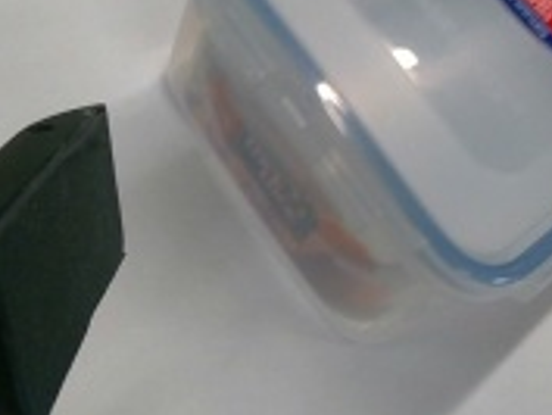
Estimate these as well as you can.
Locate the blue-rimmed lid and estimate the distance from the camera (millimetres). (472, 29), 176 mm
